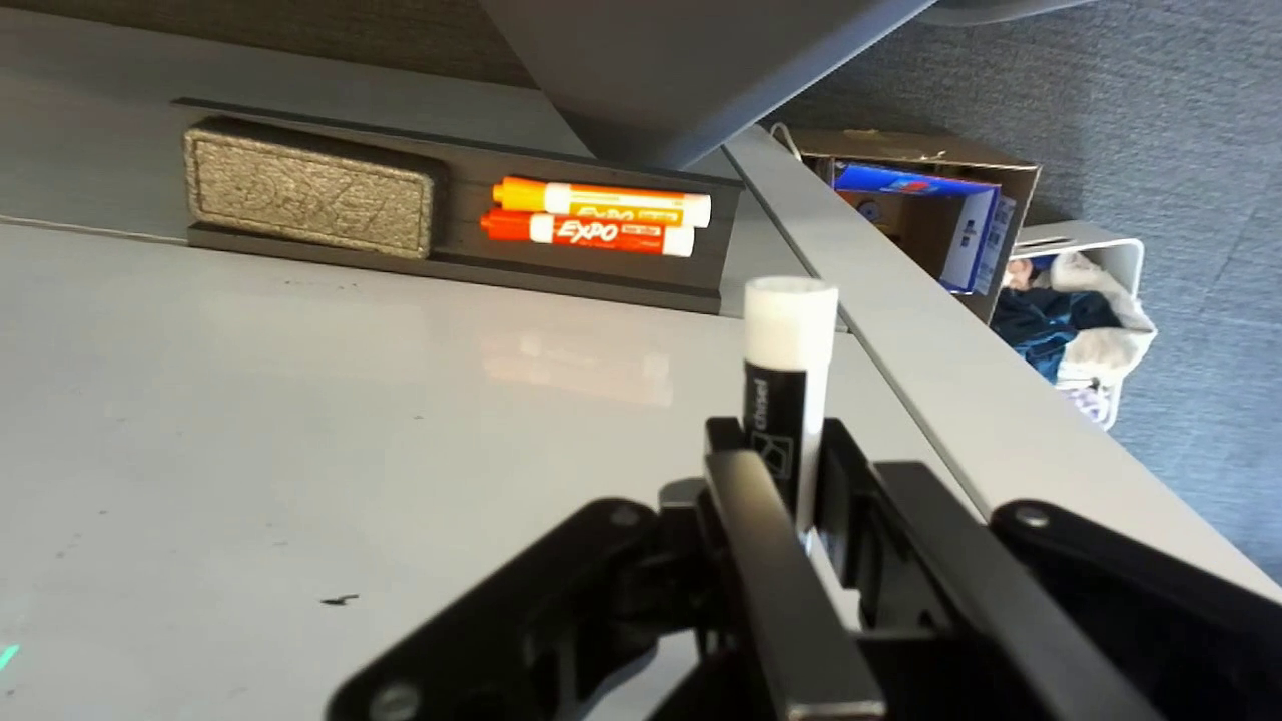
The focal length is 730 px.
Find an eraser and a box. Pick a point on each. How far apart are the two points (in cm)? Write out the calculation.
Eraser: pixel (309, 190), depth ≈ 39.2 cm
Box: pixel (905, 146), depth ≈ 117.4 cm
Gap across the image ≈ 64.8 cm
Depth gap = 117.4 - 39.2 = 78.2 cm
Total distance = sqrt(gap across the image^2 + depth gap^2) = sqrt(64.8^2 + 78.2^2) = 101.6 cm
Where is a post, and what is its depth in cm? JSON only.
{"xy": [987, 400], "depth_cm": 40.0}
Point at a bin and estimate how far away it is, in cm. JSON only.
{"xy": [1097, 236], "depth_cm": 131.5}
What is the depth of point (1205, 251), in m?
1.46
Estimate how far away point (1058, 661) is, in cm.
7.9
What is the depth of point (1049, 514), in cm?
12.2
